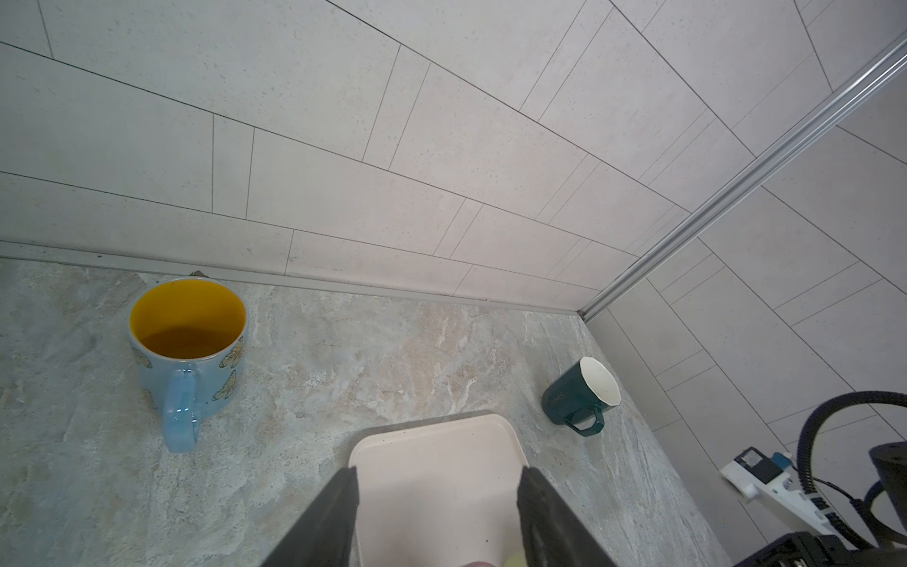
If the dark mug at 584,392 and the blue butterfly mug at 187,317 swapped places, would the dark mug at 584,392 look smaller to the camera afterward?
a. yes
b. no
b. no
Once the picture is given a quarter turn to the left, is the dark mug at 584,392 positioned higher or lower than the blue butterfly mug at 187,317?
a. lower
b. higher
b. higher
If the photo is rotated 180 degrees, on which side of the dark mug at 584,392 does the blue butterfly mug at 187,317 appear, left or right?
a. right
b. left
a. right
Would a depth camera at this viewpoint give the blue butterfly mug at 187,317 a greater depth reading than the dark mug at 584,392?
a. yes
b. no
b. no
